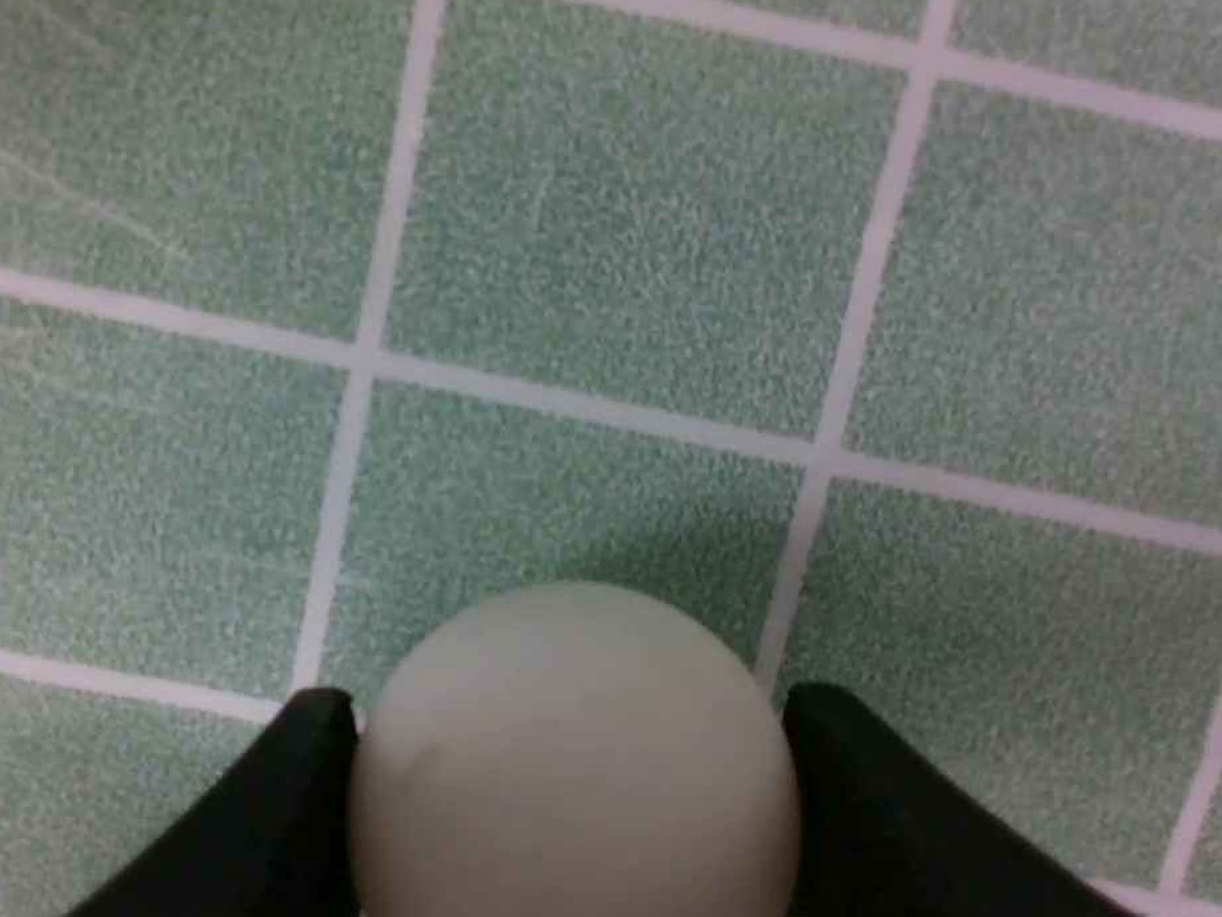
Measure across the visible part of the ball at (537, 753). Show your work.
True span ≈ 3.7 cm
Endpoints: (357, 753), (788, 753)
Span in pixels = 788 − 357 = 431 px
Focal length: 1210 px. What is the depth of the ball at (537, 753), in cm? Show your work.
Distance from the camera = focal length × true span ÷ span in pixels = 1210 × 3.7 ÷ 431 = 10.4 cm
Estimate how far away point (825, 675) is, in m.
0.13
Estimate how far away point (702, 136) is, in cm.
12.0
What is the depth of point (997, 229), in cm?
12.1
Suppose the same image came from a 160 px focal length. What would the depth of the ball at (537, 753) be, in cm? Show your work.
Distance from the camera = focal length × true span ÷ span in pixels = 160 × 3.7 ÷ 431 = 1.4 cm
